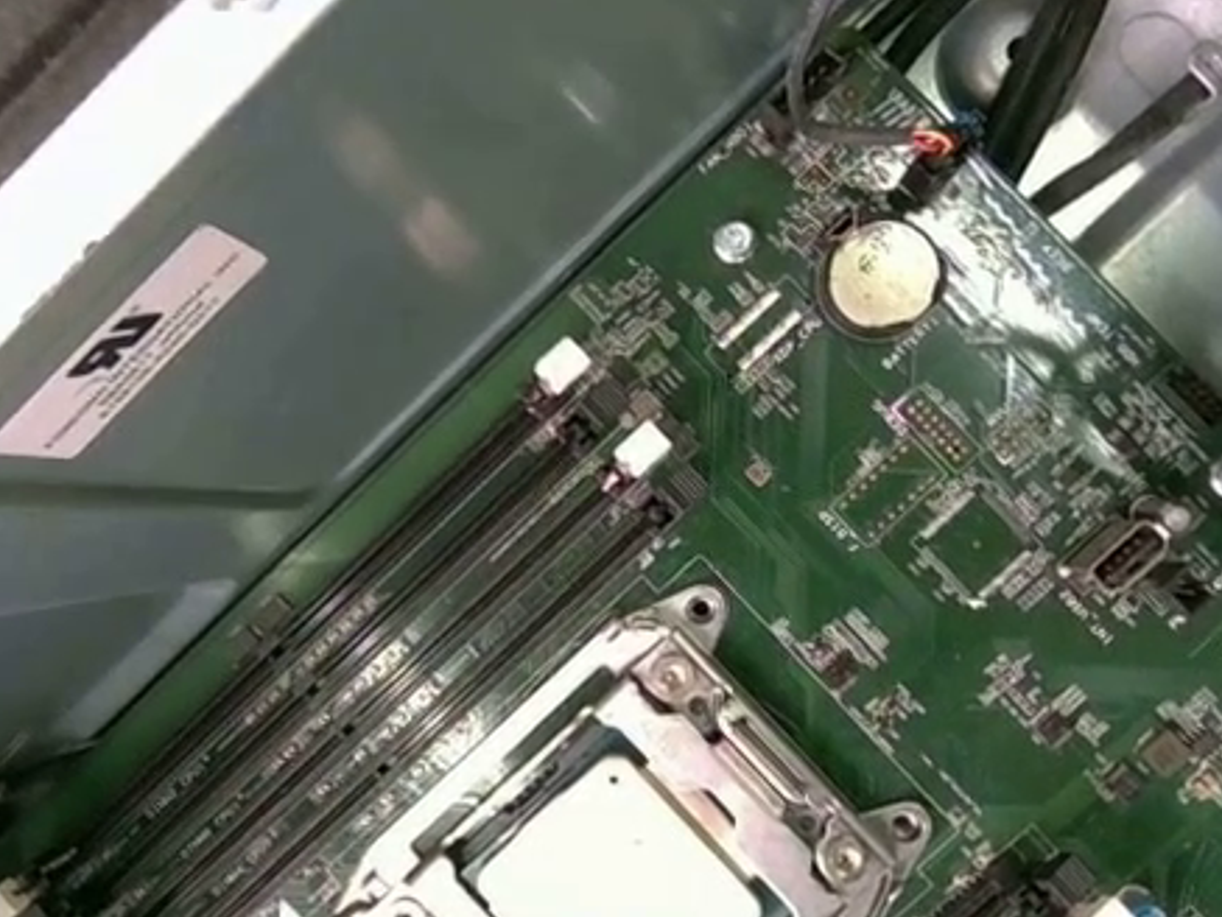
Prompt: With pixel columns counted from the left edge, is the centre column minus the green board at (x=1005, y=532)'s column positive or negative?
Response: negative

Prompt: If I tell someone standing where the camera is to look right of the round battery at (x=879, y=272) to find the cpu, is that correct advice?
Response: no

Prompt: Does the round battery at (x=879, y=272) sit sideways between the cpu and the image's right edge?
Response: yes

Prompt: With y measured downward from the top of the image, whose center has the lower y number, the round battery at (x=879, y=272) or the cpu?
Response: the round battery

